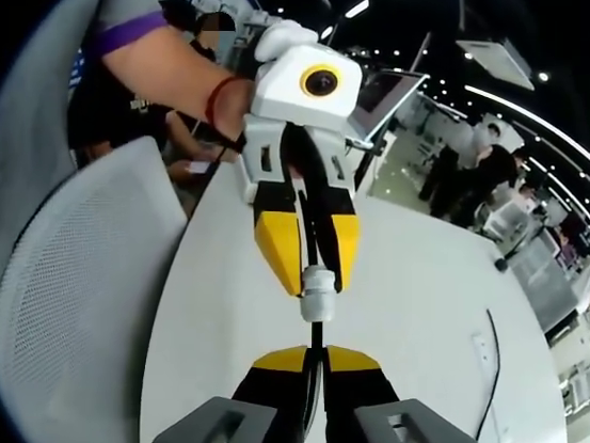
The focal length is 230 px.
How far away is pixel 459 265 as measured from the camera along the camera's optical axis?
0.519 meters

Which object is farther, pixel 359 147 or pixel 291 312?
pixel 359 147

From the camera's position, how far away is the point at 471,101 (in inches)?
130.03

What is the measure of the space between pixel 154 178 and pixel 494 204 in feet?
9.993

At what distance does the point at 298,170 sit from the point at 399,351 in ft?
0.996

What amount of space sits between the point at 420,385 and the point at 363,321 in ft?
0.483

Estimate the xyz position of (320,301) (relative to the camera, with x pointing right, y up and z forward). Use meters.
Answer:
(0.013, -0.042, 0.113)

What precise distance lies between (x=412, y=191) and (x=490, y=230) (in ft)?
4.493

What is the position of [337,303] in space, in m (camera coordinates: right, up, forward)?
(0.065, -0.125, 0.325)

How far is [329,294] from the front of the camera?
0.115 meters

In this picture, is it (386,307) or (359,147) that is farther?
(359,147)

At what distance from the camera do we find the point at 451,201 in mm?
2384

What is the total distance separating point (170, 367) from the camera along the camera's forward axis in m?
0.188

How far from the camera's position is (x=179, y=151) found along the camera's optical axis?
815mm

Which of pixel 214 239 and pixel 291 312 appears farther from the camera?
pixel 214 239

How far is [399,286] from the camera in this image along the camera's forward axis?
15.32 inches

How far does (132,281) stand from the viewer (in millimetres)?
234

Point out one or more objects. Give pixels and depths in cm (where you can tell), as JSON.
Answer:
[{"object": "mesh chair", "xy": [65, 291]}, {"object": "gland", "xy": [318, 296], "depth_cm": 11.4}]
